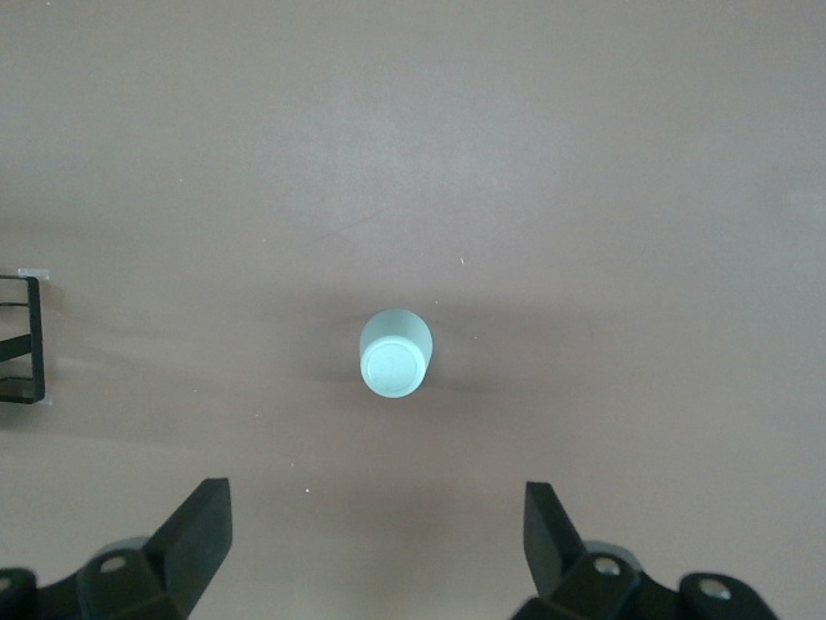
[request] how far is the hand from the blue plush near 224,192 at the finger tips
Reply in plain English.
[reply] There isn't a blue plush in this view.
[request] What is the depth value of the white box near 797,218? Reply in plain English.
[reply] This photo doesn't show any white box.
